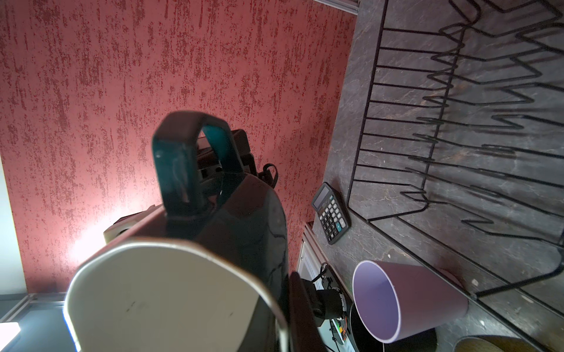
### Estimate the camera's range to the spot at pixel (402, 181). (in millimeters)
383 millimeters

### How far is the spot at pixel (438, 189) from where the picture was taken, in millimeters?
317 millimeters

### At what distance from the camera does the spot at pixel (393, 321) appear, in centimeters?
27.4 centimeters

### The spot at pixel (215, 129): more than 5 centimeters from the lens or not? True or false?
true

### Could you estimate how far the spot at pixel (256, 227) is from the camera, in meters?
0.084 meters

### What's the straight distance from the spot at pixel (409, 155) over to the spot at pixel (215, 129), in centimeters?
38.6 centimeters

